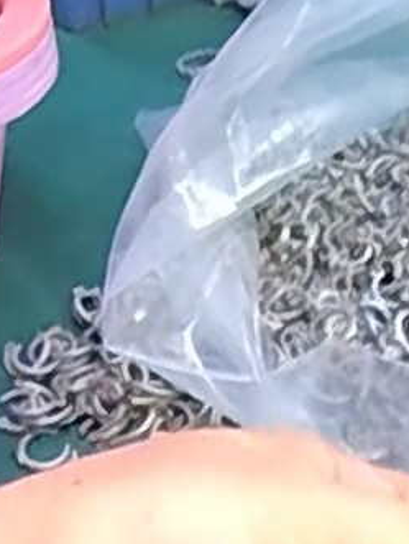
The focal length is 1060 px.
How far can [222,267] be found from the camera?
0.283 metres

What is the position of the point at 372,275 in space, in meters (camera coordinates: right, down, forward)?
(0.050, 0.001, 0.325)

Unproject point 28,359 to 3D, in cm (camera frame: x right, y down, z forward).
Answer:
(-5.3, 2.6, 31.6)

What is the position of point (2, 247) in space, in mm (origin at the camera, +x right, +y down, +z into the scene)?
(-68, -8, 355)

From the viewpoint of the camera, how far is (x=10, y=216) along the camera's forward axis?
371 millimetres

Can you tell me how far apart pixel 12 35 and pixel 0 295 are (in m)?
0.091

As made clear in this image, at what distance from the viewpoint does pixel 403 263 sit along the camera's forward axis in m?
0.325

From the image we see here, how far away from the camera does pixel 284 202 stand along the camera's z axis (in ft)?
1.171

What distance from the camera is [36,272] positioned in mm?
350

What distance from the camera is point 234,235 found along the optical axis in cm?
29.2

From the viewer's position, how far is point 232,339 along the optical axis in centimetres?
27.6

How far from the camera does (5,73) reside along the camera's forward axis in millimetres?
276

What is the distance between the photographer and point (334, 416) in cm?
28.3
